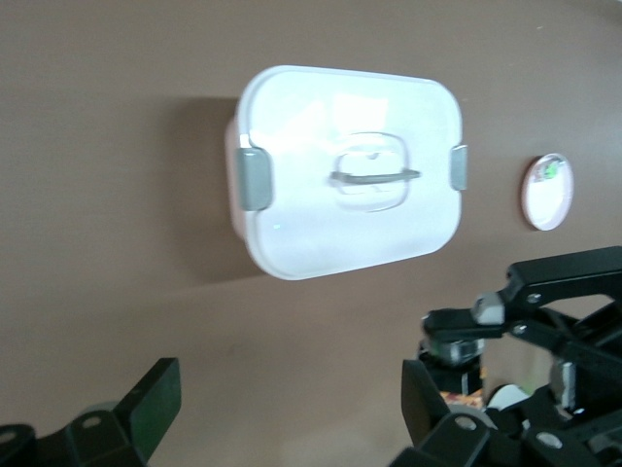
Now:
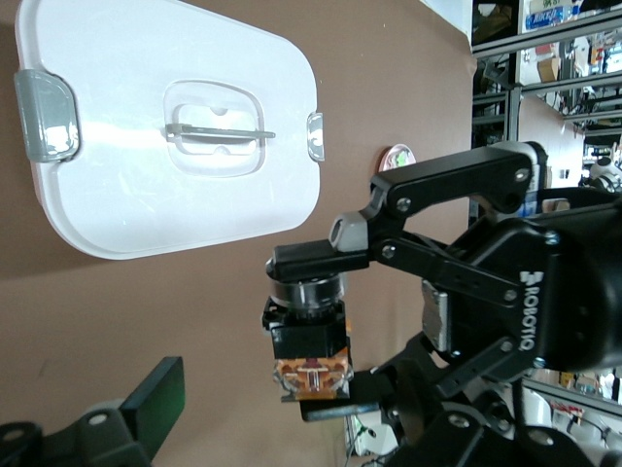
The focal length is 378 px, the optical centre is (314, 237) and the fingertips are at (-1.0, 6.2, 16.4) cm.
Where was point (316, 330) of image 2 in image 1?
[457, 375]
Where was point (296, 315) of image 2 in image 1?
[442, 363]
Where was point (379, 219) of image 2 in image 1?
[513, 305]
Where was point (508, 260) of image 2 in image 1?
out of view
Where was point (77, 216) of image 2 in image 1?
[269, 249]
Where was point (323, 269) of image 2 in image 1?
[465, 335]
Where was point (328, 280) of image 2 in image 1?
[468, 343]
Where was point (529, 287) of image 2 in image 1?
out of view
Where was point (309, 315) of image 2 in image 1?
[452, 364]
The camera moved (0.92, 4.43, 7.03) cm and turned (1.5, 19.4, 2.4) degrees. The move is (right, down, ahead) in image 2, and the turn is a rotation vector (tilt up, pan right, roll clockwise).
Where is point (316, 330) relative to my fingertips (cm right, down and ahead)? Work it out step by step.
Match in image 1: (457, 375)
Lens distortion: small
Corrected for the turn = (457, 375) rotated by (-1.5, -19.4, -2.4) degrees = (329, 373)
Parallax in y = 373 − 330 = 43 px
Pixels from centre = 373 − 237 = 136 px
Depth = (focal length × move down − pixels from centre × move ahead) ÷ parallax = (378 × 4.43 − 136 × 7.03) ÷ 43 = (1674.54 − 956.08) ÷ 43 = 718.46 ÷ 43 = 16.7 cm
Right of the camera = (x − centre x) × depth ÷ focal length = (316 − 314) × 16.7 ÷ 378 = 0.1 cm
Down from the camera = (y − centre y) × depth ÷ focal length = (330 − 237) × 16.7 ÷ 378 = 4.1 cm
From the fingertips = (right, down, depth) − fingertips = (0.1, 4.1, 16.7) − (-1.0, 6.2, 16.4) = (1.1, -2.1, 0.3) cm
Would the fingertips close on that exact spot? no
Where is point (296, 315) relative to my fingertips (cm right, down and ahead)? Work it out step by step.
Match in image 1: (442, 363)
Lens distortion: small
Corrected for the turn = (442, 363) rotated by (-1.5, -19.4, -2.4) degrees = (315, 364)
Parallax in y = 364 − 315 = 49 px
Pixels from centre = 364 − 237 = 127 px
Depth = (focal length × move down − pixels from centre × move ahead) ÷ parallax = (378 × 4.43 − 127 × 7.03) ÷ 49 = (1674.54 − 892.81) ÷ 49 = 781.73 ÷ 49 = 16.0 cm
Right of the camera = (x − centre x) × depth ÷ focal length = (296 − 314) × 16.0 ÷ 378 = -0.8 cm
Down from the camera = (y − centre y) × depth ÷ focal length = (315 − 237) × 16.0 ÷ 378 = 3.3 cm
From the fingertips = (right, down, depth) − fingertips = (-0.8, 3.3, 16.0) − (-1.0, 6.2, 16.4) = (0.2, -2.9, -0.4) cm
Would the fingertips close on that exact spot? no
